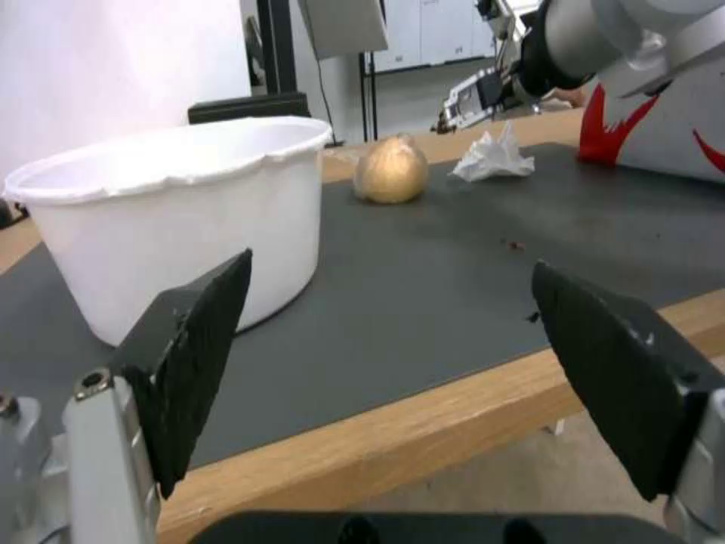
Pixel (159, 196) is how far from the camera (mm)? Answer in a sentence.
The depth of pixel (159, 196) is 202 millimeters.

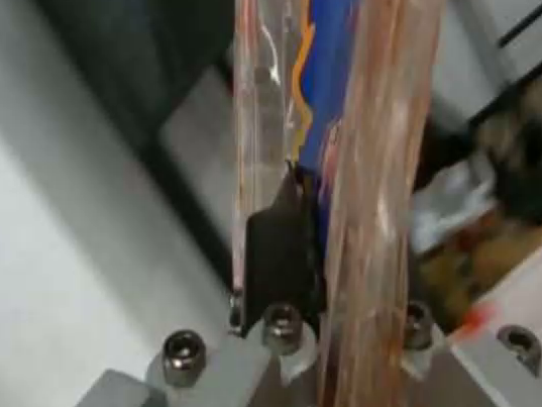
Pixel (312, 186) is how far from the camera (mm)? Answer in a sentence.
The depth of pixel (312, 186) is 131 millimeters.

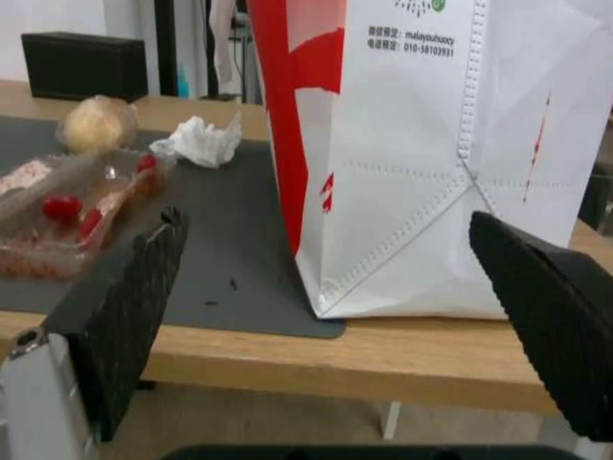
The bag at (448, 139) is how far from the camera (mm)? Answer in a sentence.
The depth of the bag at (448, 139) is 242 millimeters.

